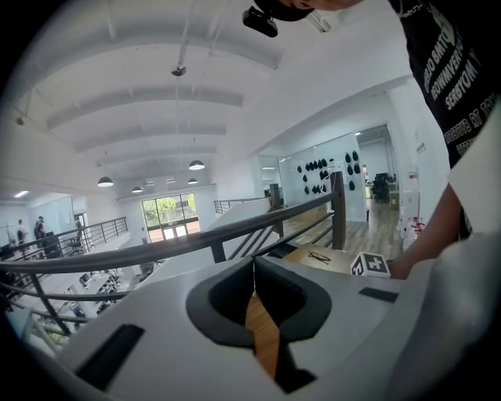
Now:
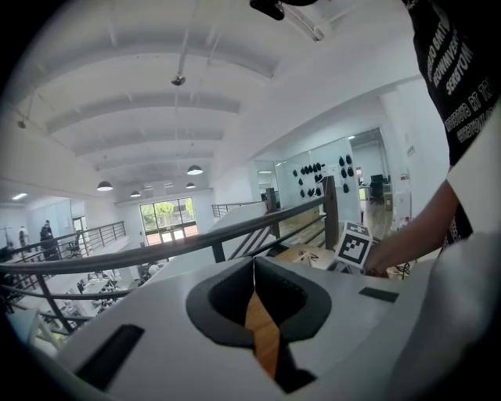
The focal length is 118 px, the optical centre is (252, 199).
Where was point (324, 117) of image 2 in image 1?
[332, 109]
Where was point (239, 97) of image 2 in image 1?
[242, 90]
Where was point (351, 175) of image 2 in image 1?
[358, 172]
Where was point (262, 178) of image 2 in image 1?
[265, 174]
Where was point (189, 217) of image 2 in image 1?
[192, 213]
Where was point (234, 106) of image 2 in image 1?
[237, 99]
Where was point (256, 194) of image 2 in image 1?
[259, 190]
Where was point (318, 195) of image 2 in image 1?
[324, 192]
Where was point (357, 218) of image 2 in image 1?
[362, 216]
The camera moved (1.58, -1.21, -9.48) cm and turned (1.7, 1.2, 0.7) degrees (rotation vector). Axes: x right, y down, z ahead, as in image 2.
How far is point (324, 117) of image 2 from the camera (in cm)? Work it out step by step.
Match in image 1: (332, 109)
Lens distortion: too large to triangulate
Estimated depth ~ 146.4 cm
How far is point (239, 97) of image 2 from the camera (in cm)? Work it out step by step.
Match in image 1: (242, 90)
Lens distortion: too large to triangulate
Estimated depth ~ 252.0 cm
